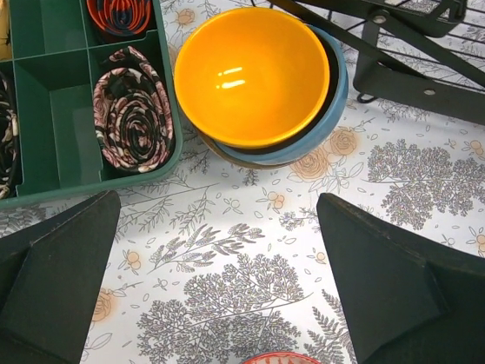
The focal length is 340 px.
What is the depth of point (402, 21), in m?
0.229
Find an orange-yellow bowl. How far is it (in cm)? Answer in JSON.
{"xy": [251, 77], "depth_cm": 27.3}
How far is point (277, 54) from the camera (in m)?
0.268
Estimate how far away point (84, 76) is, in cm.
31.9
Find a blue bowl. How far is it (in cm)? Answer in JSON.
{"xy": [289, 151], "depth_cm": 23.4}
